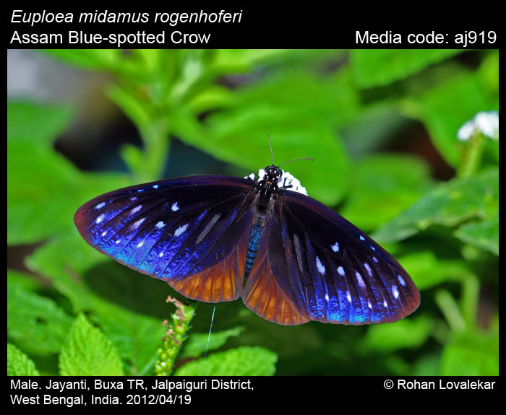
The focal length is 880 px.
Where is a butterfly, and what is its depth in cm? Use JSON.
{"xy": [251, 250], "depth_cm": 23.2}
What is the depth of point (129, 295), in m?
0.26
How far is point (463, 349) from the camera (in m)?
0.26
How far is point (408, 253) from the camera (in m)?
0.27
